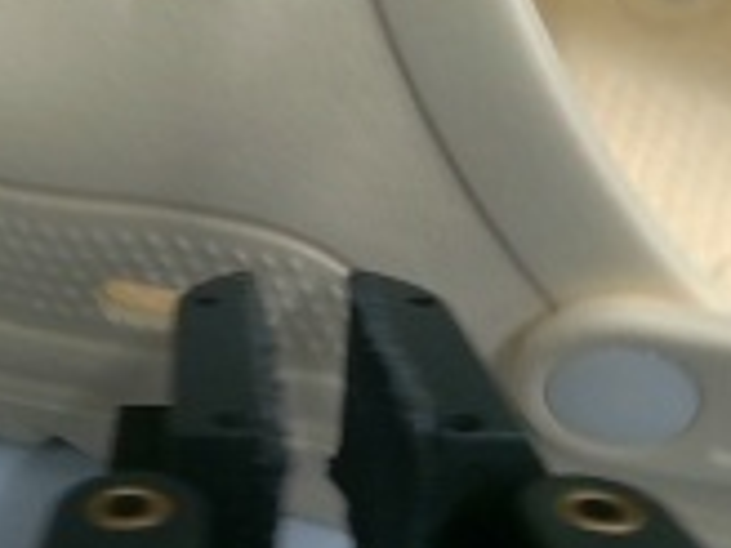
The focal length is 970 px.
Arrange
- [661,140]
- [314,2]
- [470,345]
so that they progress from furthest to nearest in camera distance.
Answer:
1. [661,140]
2. [314,2]
3. [470,345]

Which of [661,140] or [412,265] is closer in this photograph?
[412,265]

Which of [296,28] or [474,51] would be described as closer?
[474,51]

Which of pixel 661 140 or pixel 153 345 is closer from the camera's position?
pixel 153 345

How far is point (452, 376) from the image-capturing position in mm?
85

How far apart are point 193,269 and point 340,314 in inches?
0.65

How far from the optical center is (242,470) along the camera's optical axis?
0.246 ft

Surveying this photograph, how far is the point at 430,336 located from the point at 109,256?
1.72 inches

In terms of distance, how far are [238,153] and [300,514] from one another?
6.5 cm

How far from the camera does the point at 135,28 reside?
0.11m

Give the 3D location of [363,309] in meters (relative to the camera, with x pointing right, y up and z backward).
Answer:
(-0.001, -0.003, -0.095)

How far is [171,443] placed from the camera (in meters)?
0.07

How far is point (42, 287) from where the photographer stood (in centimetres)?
11.4

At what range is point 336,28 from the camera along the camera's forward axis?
110 mm

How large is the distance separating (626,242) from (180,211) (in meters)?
0.05

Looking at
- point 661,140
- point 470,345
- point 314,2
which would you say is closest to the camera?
point 470,345

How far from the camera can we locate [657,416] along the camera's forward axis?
0.341 feet

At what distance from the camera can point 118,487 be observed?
6.9cm

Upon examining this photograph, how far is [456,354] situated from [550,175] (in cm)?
1.9

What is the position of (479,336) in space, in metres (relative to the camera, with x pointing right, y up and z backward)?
(0.011, -0.007, -0.104)

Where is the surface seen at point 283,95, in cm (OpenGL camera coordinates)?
(-1.0, 2.1, -11.2)

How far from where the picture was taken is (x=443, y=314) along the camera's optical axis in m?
0.10
